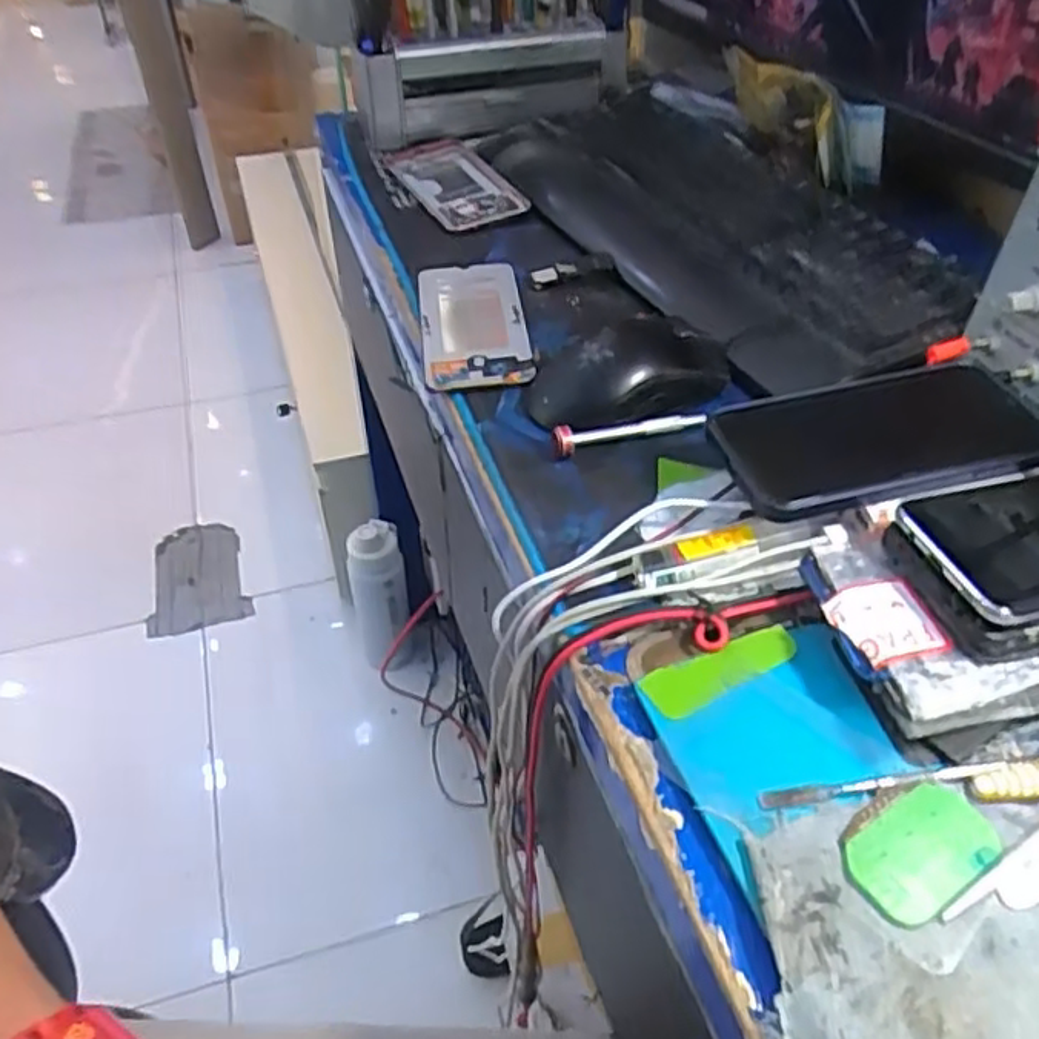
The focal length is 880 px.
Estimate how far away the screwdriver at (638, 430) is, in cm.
50.0
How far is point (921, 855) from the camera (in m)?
0.321
